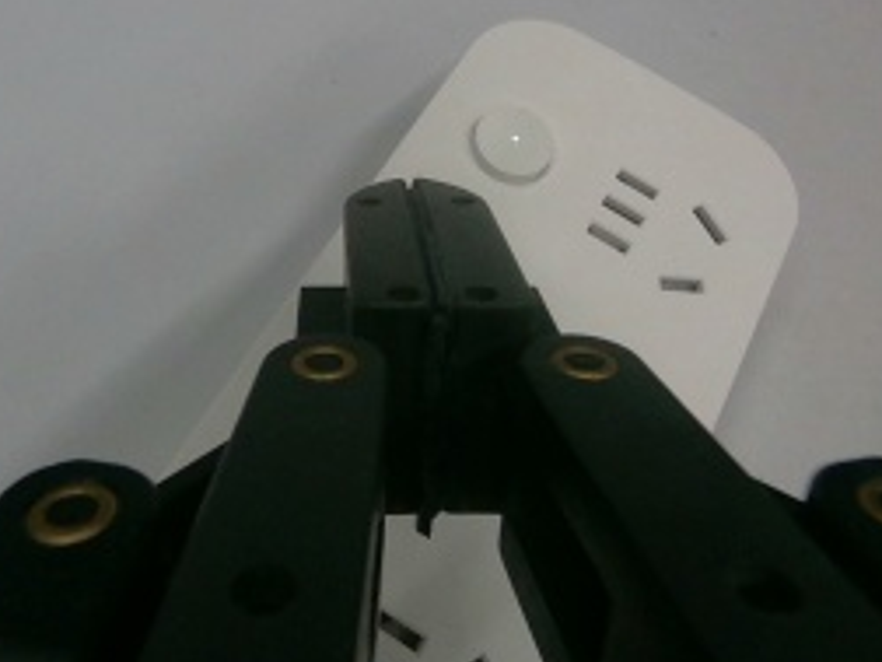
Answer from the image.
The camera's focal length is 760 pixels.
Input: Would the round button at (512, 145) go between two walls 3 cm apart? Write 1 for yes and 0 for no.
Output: 1
